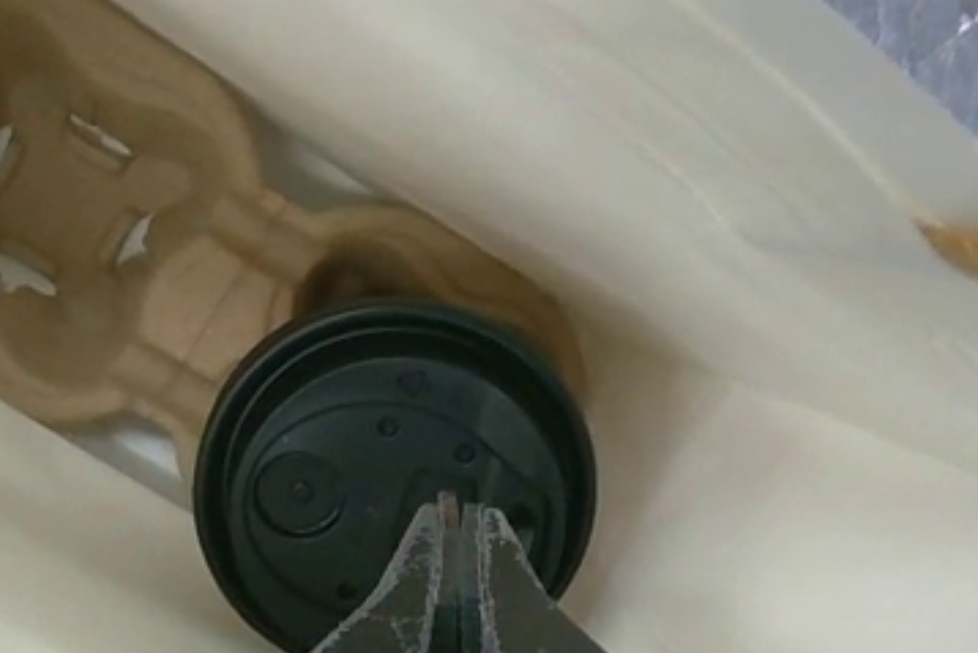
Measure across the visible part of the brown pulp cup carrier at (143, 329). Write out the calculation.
Real span ≈ 9.2 cm
Endpoints: (73, 435), (262, 150)
Span in pixels = sqrt((262 - 73)^2 + (435 - 150)^2) = 342 px
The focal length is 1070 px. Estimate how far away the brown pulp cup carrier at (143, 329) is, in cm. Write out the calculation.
Distance = focal length * real span / span in pixels = 1070 * 9.2 / 342 = 28.8 cm
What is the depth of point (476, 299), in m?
0.31
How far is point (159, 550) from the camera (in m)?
0.26
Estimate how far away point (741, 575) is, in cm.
19.4
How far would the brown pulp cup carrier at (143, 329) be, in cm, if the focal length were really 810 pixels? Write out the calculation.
Distance = focal length * real span / span in pixels = 810 * 9.2 / 342 = 21.8 cm
